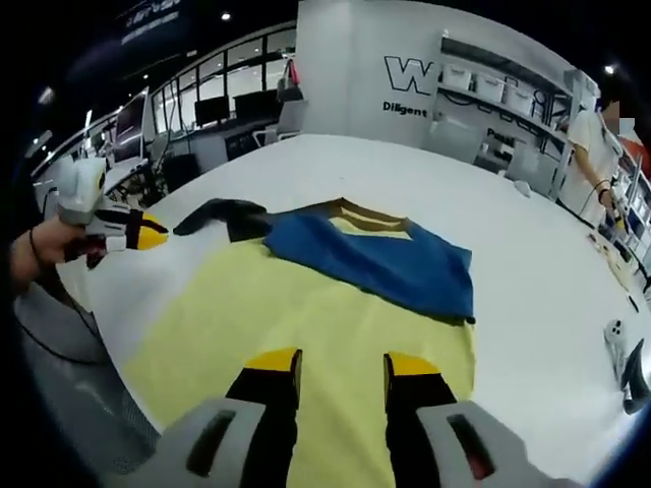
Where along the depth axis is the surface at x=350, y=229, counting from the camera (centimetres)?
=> ~33.6 centimetres
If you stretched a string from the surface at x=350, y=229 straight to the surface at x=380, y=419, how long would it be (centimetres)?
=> ~26.6 centimetres
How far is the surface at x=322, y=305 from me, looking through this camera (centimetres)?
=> ~23.1 centimetres
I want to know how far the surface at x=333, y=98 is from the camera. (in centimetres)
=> ~211.1 centimetres
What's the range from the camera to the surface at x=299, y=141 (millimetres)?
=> ~882 millimetres
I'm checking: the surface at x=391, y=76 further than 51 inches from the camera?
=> Yep
